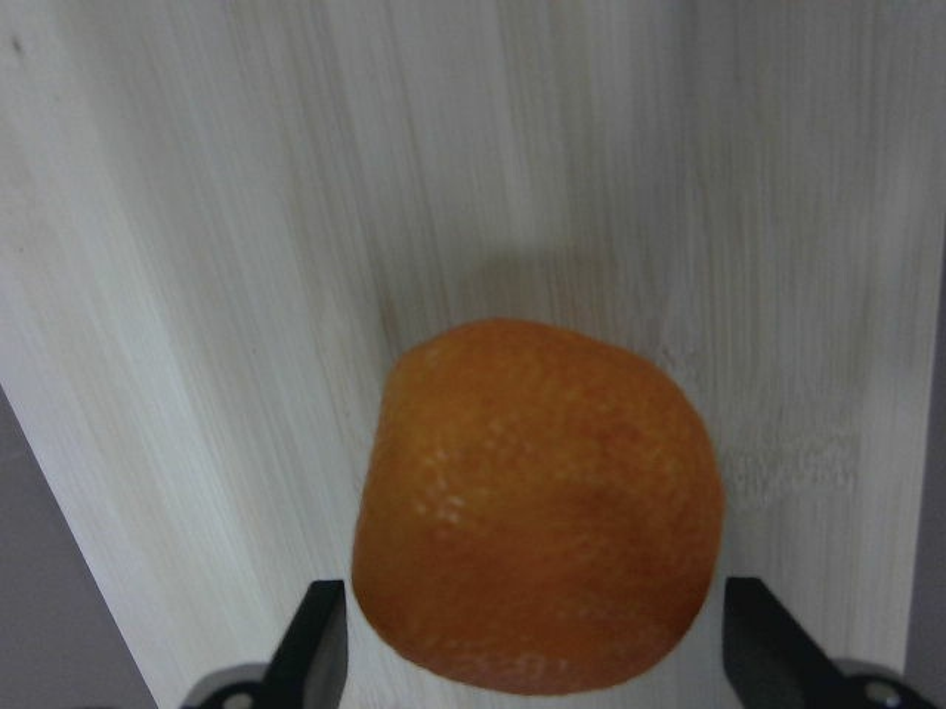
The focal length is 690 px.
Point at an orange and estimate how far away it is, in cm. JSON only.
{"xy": [540, 520], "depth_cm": 11.7}
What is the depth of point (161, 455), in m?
0.194
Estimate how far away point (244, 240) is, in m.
0.167
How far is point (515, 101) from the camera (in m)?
0.150
